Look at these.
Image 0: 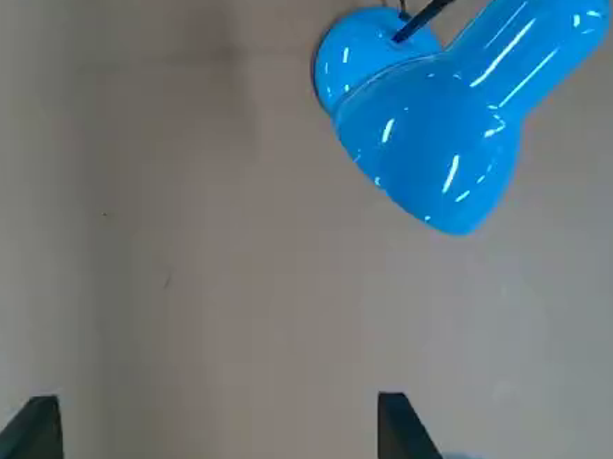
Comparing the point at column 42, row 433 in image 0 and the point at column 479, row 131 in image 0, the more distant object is the point at column 479, row 131 in image 0.
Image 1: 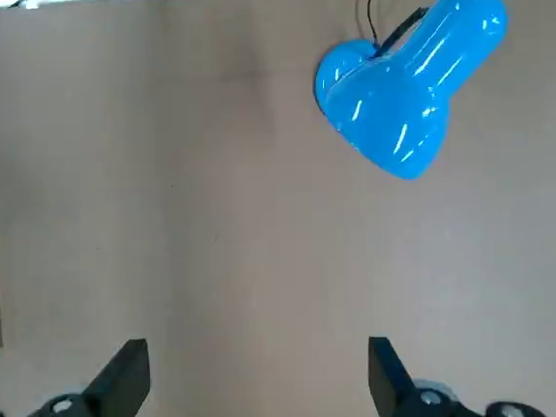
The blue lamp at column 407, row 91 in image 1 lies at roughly 10.4 in from the camera.
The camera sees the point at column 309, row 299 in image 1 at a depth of 23.9 in.
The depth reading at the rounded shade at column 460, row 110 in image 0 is 10.5 in.
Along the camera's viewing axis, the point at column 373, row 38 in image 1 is 23.0 in out.
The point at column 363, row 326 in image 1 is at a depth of 23.9 in.
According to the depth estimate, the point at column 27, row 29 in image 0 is 21.7 in from the camera.
